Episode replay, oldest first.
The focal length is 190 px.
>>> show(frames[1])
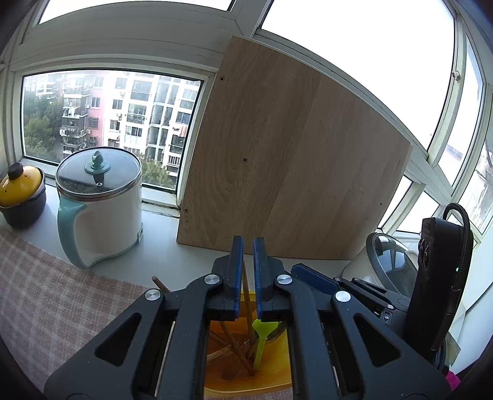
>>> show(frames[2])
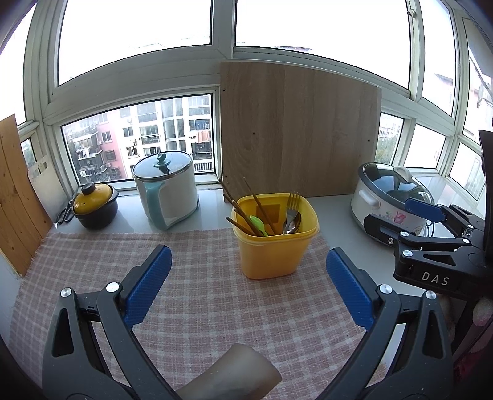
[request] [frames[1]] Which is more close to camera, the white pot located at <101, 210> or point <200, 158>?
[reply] the white pot located at <101, 210>
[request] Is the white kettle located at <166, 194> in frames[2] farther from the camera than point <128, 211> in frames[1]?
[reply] yes
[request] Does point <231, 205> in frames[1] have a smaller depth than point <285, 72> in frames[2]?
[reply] yes
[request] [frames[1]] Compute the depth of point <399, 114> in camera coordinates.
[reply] ~0.447 m
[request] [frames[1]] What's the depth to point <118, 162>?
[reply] ~0.280 m
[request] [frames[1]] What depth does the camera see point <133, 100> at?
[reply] ~0.331 m
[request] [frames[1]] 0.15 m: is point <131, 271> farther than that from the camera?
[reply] yes
